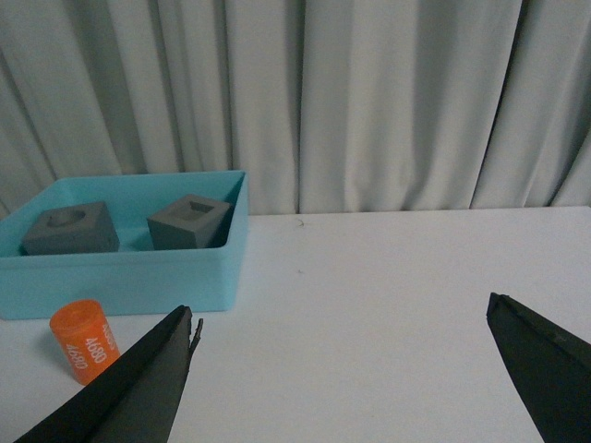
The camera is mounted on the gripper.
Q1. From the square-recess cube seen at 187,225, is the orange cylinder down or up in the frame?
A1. Down

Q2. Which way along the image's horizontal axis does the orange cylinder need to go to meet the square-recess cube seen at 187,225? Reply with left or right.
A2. Right

